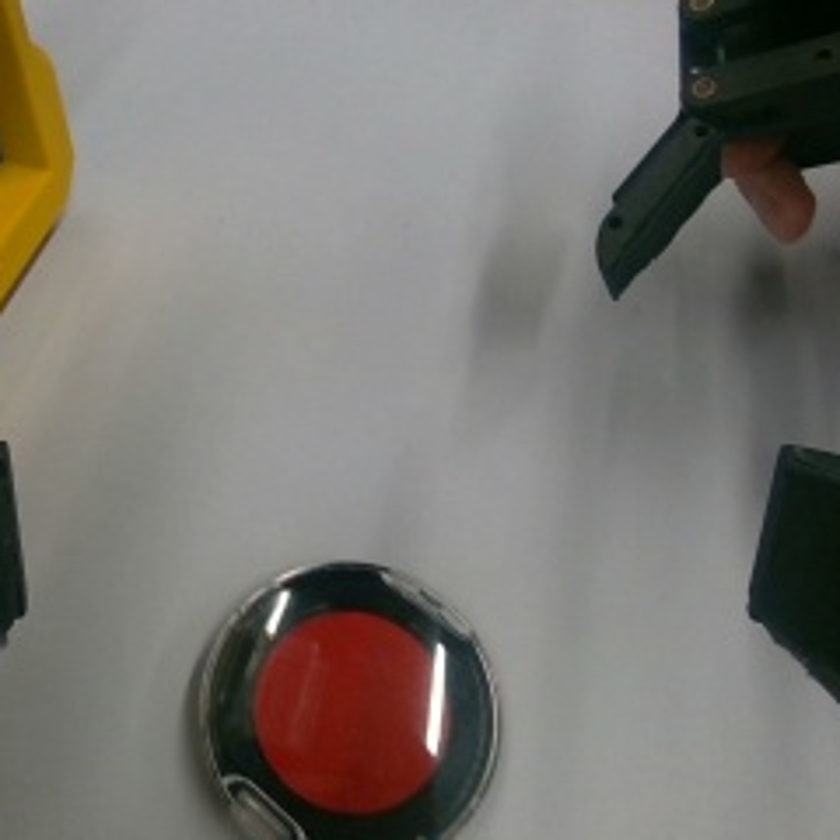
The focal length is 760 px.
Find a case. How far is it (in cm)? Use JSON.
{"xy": [348, 712], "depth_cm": 15.6}
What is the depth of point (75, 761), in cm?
15.7
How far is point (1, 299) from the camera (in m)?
0.226
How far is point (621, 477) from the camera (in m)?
0.203
